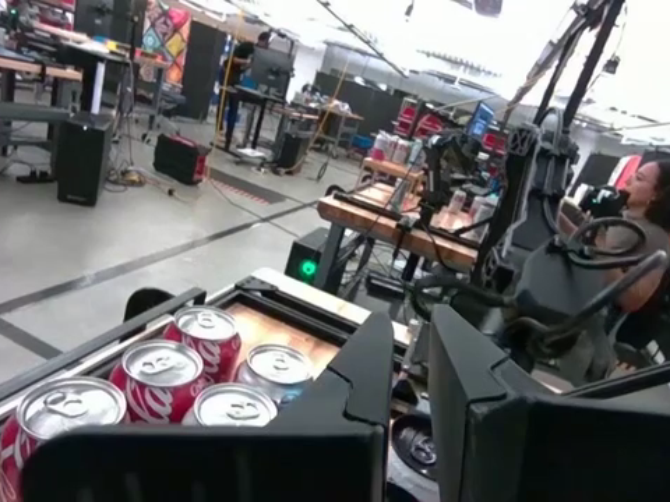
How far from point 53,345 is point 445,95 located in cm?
476.0

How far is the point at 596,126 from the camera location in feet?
15.571

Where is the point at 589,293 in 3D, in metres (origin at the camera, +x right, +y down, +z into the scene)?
(0.199, 0.033, 0.344)

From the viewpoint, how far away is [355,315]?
868mm

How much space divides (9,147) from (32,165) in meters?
0.233

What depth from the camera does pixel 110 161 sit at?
4140 millimetres

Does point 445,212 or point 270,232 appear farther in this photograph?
point 270,232

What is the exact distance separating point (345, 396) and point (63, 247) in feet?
10.108

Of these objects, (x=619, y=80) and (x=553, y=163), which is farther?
(x=619, y=80)

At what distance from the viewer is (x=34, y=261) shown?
2454mm

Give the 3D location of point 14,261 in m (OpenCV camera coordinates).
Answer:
(-1.671, 0.055, 2.394)

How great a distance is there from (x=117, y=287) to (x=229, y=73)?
12.446ft

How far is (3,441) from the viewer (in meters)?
0.245

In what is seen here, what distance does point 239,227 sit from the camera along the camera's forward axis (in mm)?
3894

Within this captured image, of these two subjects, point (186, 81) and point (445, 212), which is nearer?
point (445, 212)

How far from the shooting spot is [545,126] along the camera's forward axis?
1.835 feet

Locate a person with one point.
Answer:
(656, 209)

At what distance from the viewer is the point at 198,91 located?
18.399 ft
